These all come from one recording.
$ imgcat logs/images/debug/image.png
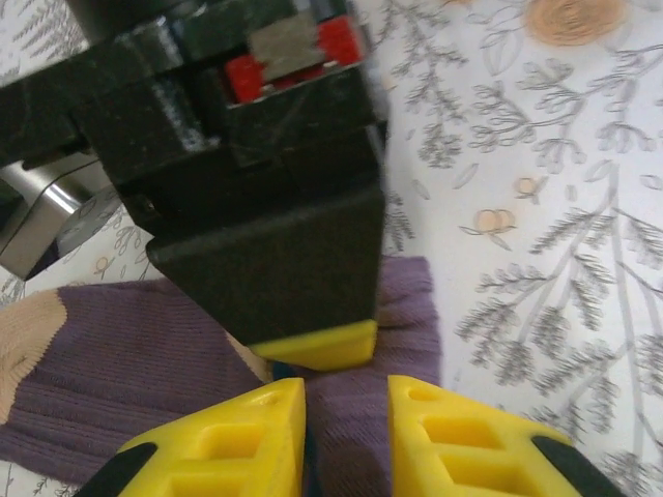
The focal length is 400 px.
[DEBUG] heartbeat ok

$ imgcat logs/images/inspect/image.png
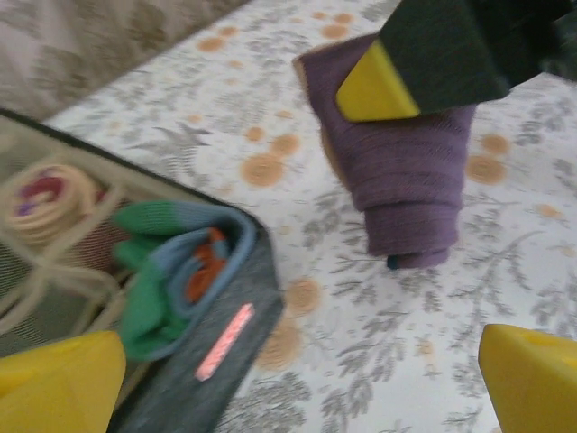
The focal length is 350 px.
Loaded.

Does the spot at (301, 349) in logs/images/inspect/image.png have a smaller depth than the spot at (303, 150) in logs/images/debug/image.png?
no
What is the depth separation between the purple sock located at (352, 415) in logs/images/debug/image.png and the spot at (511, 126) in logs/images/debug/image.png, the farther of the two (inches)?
1.8
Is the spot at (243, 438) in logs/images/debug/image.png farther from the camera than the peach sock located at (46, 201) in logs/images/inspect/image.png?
no
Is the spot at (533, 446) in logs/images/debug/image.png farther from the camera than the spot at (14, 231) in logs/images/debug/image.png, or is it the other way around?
spot at (14, 231) in logs/images/debug/image.png
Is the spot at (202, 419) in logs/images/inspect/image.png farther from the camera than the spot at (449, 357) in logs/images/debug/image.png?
yes
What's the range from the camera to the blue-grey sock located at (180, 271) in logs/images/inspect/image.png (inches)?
7.6
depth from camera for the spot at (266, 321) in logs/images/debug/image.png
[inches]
4.0
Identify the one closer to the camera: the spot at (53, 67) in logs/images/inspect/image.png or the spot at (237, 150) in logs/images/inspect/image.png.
spot at (237, 150) in logs/images/inspect/image.png
